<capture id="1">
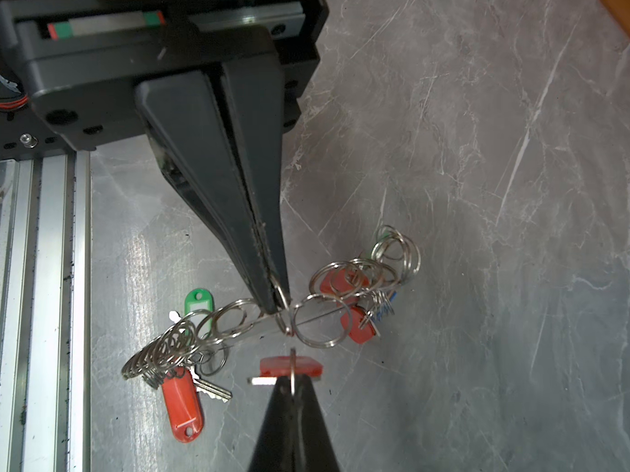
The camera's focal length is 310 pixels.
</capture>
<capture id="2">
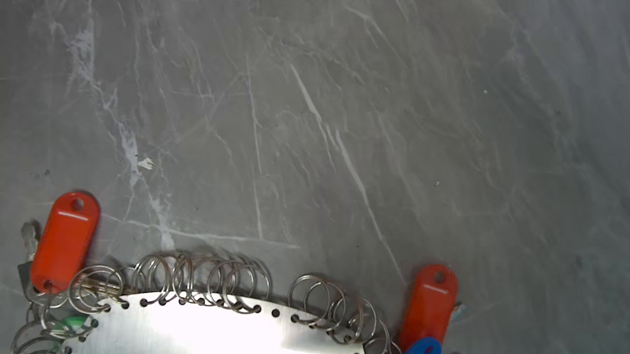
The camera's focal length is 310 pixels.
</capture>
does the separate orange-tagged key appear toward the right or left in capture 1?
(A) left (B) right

(A) left

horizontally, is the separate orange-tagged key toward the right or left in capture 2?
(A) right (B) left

(B) left

